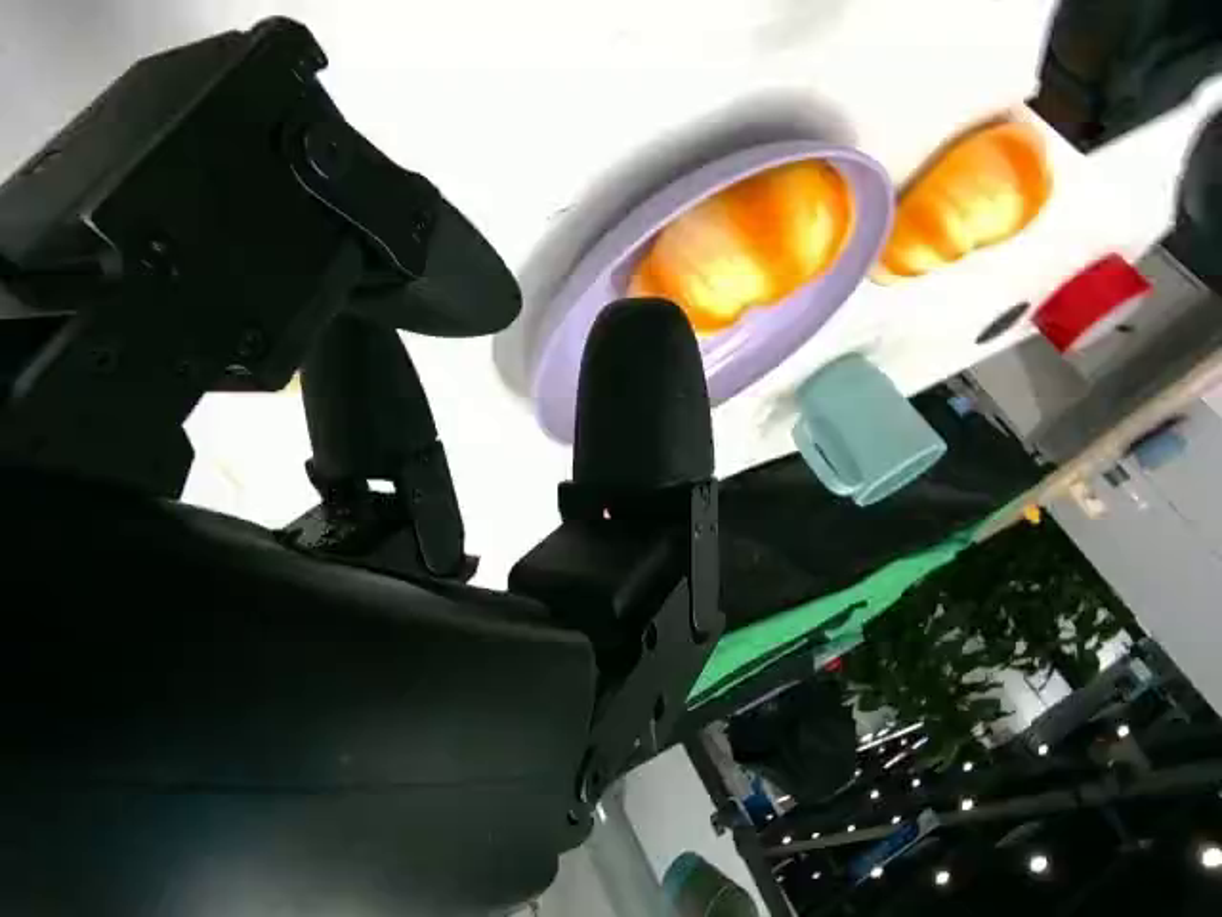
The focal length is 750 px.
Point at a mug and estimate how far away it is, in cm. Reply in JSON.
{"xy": [863, 440], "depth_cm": 53.4}
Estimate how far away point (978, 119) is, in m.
0.370
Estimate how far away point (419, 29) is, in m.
0.190
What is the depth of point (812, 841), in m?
5.434
